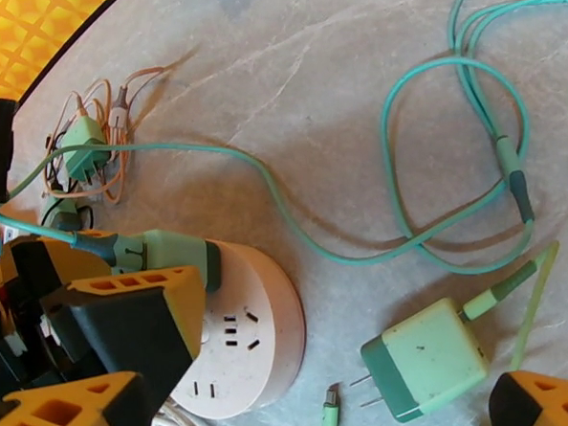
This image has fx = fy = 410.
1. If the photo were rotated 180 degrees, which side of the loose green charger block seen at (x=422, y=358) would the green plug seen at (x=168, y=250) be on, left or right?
Right
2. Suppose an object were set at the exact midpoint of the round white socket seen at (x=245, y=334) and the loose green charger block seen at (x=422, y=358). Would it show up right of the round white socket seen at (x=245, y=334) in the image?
Yes
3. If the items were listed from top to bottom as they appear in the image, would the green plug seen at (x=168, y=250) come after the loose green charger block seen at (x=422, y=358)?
No
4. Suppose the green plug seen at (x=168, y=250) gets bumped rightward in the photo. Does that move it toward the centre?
Yes
